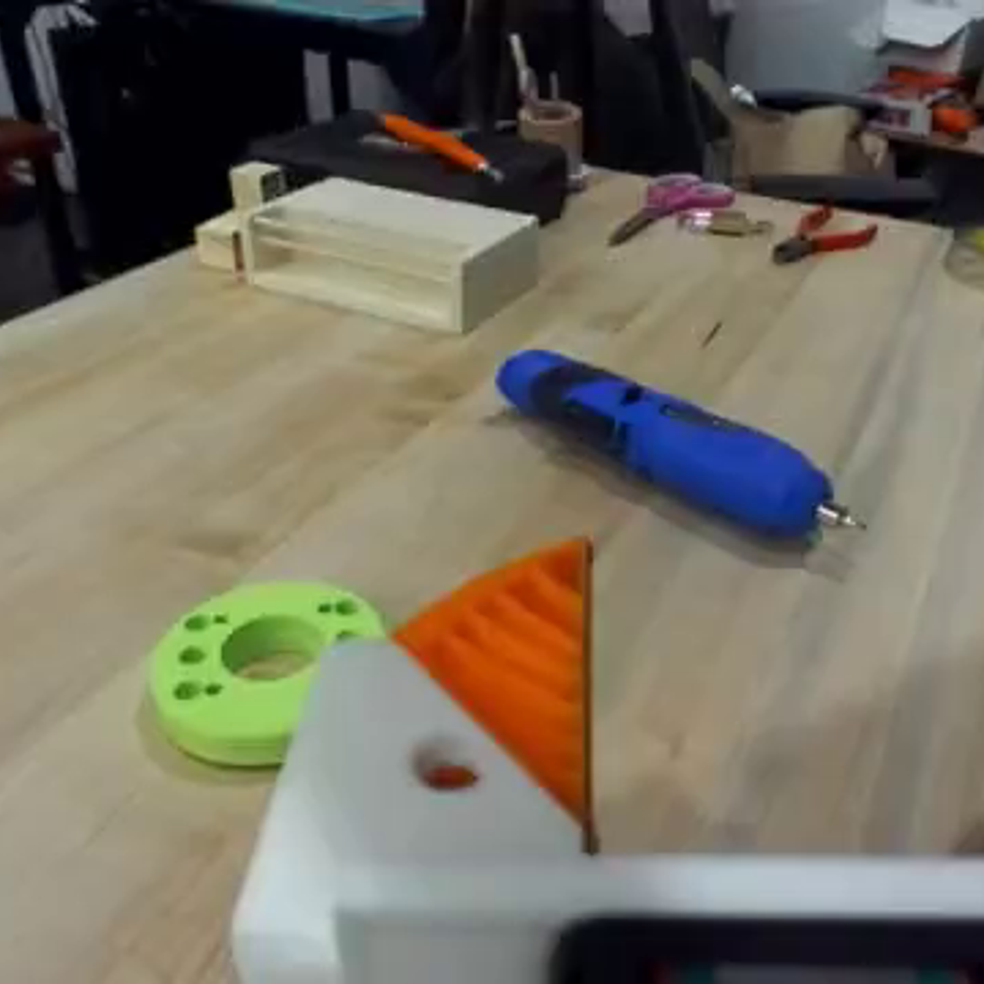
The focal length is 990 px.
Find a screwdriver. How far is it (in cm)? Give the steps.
Pixel: (662, 446)
Opposite edges: (654, 489), (694, 405)
Apparent size = sqrt((694 - 654)**2 + (489 - 405)**2) = 93 px
True size ~ 4.7 cm
Depth = focal length * true size / apparent size = 990 * 4.7 / 93 = 50.0 cm
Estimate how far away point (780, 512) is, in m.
0.463
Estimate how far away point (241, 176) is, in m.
0.770
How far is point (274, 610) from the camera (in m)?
0.398
